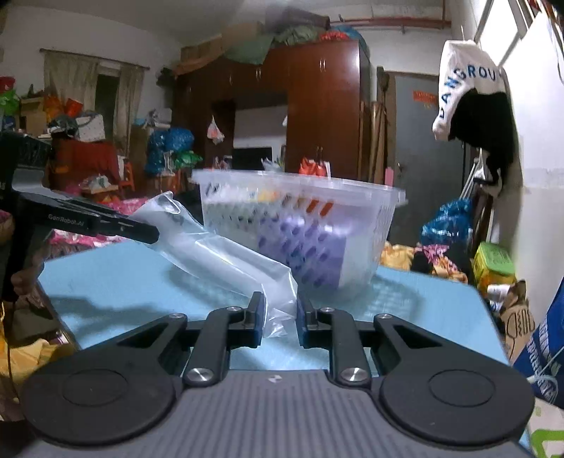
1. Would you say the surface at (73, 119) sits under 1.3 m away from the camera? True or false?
false
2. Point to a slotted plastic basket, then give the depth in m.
(356, 243), 0.26 m
